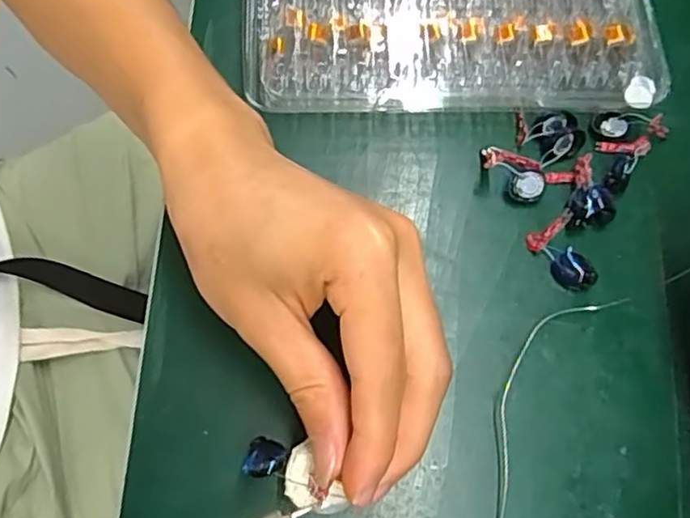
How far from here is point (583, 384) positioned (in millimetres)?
274

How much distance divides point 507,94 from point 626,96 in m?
0.06

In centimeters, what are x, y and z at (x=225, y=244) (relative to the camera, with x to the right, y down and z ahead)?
(-4.1, -0.5, 21.5)

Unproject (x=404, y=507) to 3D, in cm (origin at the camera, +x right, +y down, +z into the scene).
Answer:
(2.4, 9.8, 25.4)

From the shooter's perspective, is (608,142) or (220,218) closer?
(220,218)

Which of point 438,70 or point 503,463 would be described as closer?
point 503,463

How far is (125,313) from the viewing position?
1.651 ft

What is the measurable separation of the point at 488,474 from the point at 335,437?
0.08 metres

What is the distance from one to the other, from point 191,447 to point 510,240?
0.17m

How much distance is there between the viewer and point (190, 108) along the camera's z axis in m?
0.24

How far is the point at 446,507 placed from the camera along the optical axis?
25.5 centimetres

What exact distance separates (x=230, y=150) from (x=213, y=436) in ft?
0.38

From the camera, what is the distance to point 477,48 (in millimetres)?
300

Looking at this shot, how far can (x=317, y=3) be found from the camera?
0.999 feet

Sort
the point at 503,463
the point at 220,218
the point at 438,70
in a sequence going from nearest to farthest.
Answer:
the point at 220,218
the point at 503,463
the point at 438,70

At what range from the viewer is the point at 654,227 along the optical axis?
0.978ft

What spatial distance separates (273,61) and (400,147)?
0.242ft

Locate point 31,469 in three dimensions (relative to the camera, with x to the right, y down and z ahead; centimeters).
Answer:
(-20.5, 13.6, 41.7)

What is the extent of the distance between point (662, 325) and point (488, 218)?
0.296 feet

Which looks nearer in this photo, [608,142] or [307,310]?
[307,310]

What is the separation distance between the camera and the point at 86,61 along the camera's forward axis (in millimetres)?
290

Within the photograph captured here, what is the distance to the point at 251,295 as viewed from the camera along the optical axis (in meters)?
0.21

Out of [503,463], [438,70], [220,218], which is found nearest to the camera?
[220,218]
